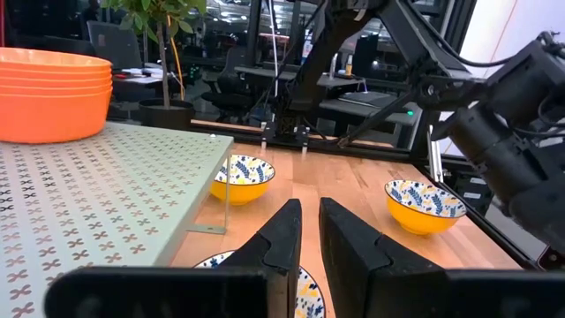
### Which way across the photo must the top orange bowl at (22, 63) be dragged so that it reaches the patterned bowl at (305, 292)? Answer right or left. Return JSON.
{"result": "right"}

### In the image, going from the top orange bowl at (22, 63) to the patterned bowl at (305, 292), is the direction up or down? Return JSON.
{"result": "down"}

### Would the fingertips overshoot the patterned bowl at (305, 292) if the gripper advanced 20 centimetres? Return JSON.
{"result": true}

